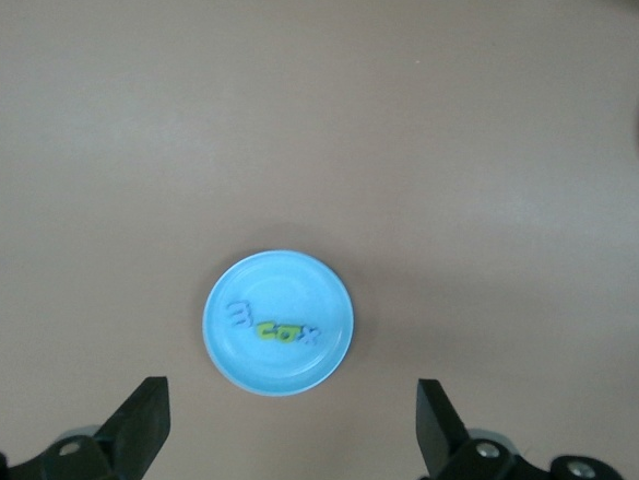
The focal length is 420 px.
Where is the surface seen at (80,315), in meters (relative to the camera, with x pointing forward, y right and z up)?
(0.567, -0.323, -0.102)

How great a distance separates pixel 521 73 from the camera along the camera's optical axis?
23.03 inches

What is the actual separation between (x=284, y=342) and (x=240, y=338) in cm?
6.1

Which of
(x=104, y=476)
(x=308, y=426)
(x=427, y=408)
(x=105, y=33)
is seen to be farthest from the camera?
(x=308, y=426)

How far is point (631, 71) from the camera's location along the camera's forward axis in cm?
59.8

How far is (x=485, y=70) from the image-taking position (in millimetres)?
580

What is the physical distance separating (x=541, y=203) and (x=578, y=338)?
0.701 feet

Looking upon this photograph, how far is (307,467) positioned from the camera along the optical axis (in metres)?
0.616

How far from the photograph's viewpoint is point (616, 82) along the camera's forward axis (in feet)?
1.963

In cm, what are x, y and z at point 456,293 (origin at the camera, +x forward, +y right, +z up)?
(60.9, 19.7, -7.7)

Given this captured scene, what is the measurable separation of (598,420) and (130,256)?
2.410 ft

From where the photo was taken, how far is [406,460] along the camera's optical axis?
62.9 centimetres

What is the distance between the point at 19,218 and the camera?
547 mm

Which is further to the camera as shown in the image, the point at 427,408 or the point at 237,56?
the point at 237,56

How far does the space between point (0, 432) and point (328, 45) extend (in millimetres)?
686

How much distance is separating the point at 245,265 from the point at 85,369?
26.4cm

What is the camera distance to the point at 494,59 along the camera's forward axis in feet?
1.901

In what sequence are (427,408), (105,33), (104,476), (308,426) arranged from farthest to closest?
(308,426), (105,33), (427,408), (104,476)

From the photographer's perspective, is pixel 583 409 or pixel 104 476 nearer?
pixel 104 476

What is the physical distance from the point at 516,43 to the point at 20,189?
69.1 cm

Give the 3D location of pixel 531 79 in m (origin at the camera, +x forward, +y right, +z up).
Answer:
(0.587, 0.295, 0.224)

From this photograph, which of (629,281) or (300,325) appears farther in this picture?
(629,281)

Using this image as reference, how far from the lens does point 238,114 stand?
0.558 meters
